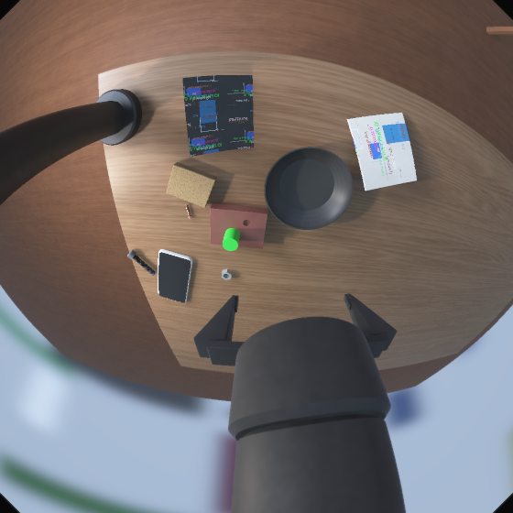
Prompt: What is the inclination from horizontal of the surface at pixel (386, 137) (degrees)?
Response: 16

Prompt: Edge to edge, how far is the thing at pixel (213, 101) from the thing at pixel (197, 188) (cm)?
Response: 2.9

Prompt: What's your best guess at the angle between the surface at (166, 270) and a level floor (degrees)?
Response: 0

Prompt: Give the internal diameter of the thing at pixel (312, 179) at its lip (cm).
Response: 12.6

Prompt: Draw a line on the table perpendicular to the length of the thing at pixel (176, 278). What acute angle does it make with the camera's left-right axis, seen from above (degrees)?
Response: 16

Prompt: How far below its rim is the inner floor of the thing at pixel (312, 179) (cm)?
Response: 2.3

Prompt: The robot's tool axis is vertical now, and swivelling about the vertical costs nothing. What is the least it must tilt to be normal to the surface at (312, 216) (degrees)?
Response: 43

